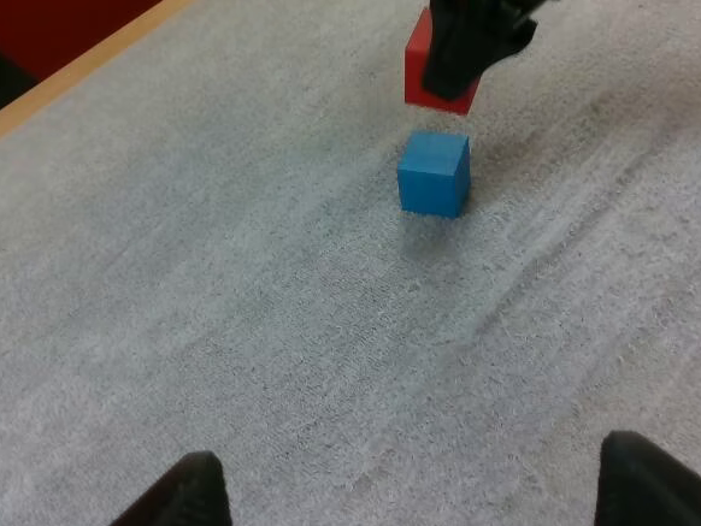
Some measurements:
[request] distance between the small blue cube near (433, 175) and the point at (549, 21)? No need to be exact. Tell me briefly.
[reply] approx 0.23m
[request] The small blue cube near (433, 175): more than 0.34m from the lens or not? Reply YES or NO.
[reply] YES
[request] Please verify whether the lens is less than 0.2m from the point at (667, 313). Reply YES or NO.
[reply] NO
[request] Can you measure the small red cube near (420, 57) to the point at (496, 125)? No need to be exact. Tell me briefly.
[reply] Roughly 0.16m in a straight line.
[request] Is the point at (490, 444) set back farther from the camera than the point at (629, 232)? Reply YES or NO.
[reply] NO
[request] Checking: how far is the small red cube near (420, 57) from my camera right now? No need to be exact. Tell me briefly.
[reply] About 0.40m from the camera.
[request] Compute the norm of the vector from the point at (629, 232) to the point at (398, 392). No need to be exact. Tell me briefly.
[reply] 0.18m or so.
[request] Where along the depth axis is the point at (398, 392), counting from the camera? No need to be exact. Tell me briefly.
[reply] Close to 0.42m.
